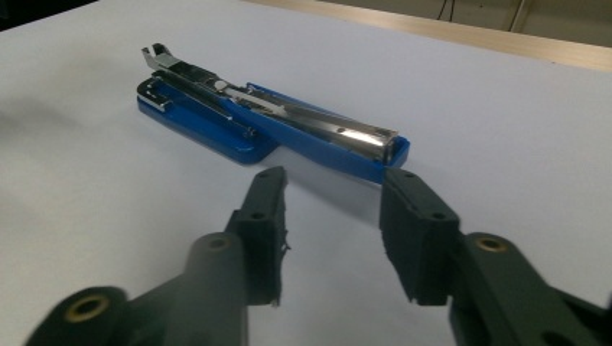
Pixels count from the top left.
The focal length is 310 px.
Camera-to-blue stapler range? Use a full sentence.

The depth of the blue stapler is 18.9 centimetres.

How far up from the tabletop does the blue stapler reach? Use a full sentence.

As it sits, the blue stapler is 3.9 centimetres tall.

